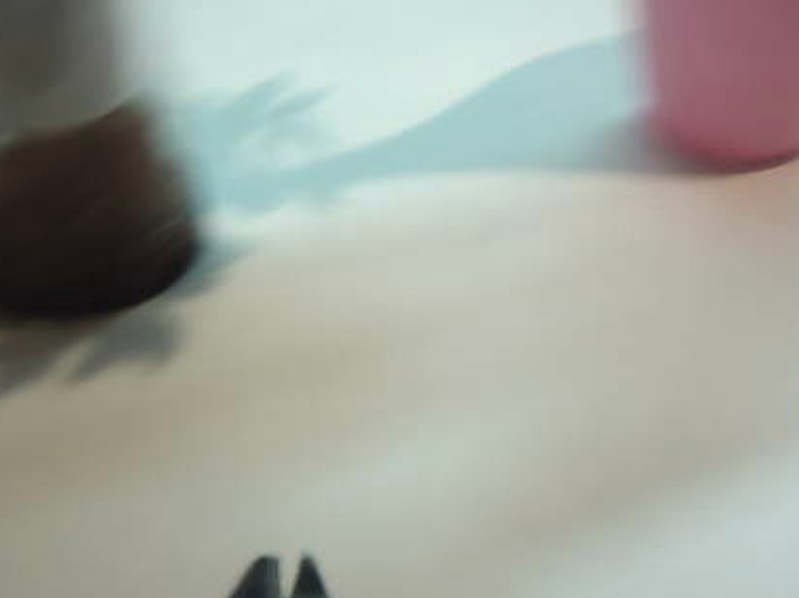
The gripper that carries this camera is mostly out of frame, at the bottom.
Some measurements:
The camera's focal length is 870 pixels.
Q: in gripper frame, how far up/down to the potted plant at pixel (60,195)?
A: down 1.8 inches
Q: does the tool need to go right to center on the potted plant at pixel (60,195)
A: no
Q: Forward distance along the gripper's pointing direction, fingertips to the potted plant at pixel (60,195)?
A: 7.6 inches
